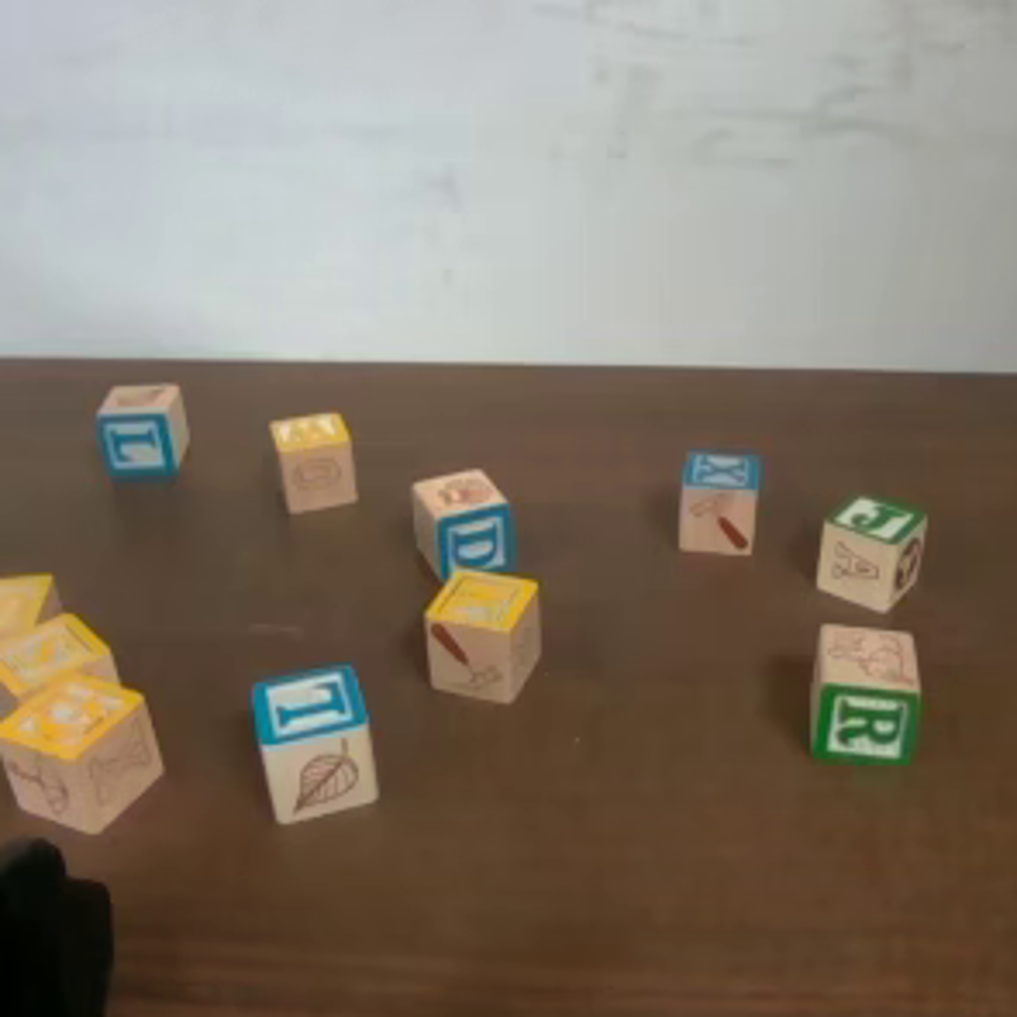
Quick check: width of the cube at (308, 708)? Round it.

1 inch

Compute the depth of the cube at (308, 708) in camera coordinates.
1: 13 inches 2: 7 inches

1: 13 inches

